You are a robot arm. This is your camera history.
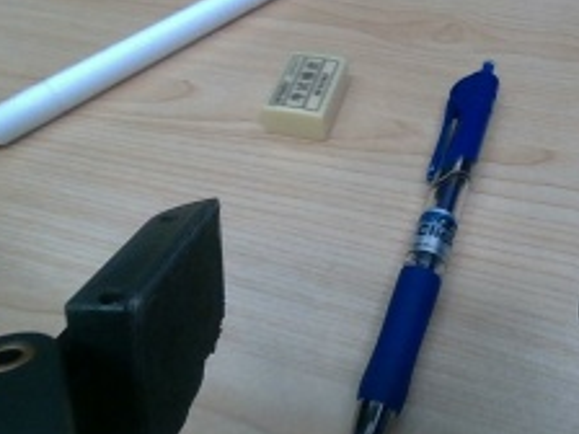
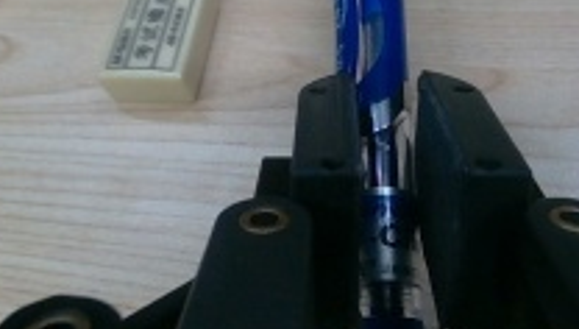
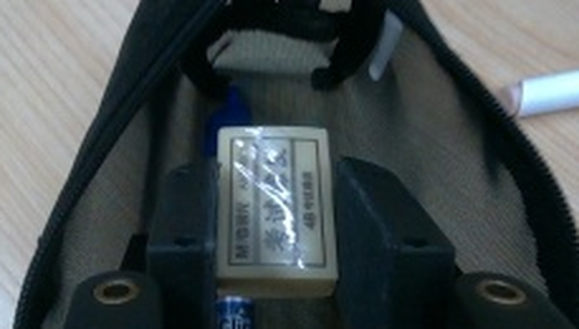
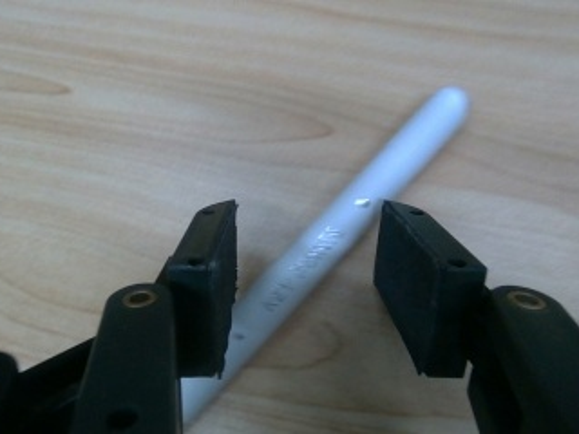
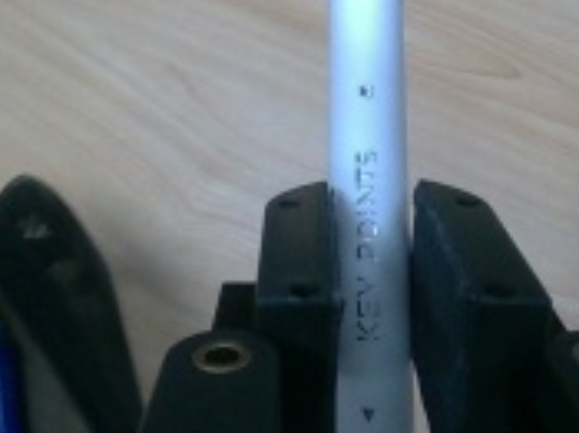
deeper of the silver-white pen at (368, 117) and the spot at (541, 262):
The spot at (541, 262)
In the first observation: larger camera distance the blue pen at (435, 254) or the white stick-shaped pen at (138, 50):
The white stick-shaped pen
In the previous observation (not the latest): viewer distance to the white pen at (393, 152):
11.7 centimetres
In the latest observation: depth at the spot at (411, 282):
9.9 centimetres
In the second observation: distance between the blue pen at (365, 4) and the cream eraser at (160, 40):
6.0 centimetres
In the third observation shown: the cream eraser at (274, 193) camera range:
9.6 centimetres
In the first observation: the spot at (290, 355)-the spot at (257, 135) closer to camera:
The spot at (290, 355)
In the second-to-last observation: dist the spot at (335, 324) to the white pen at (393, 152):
5.2 centimetres
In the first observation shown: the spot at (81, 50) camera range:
24.5 centimetres
